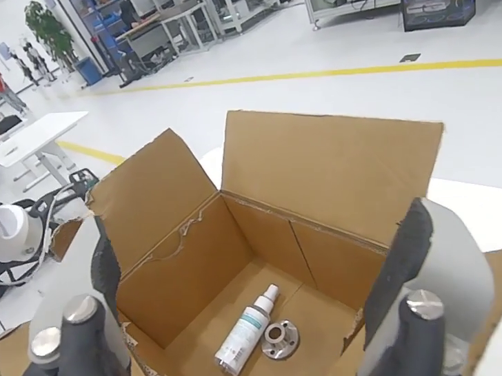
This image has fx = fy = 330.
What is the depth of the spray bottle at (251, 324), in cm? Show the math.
True size ~ 13.8 cm
Edges: (223, 370), (275, 285)
Apparent size = sqrt((275 - 223)**2 + (370 - 285)**2) = 100 px
Depth = focal length * true size / apparent size = 330 * 13.8 / 100 = 45.5 cm
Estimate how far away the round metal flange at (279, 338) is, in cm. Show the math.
True size ~ 4.9 cm
Edges: (279, 321), (279, 359)
Apparent size = 359 - 321 = 38 px
Depth = focal length * true size / apparent size = 330 * 4.9 / 38 = 42.6 cm
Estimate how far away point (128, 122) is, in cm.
380.3
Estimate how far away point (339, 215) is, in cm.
35.0
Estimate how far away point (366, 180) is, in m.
0.321
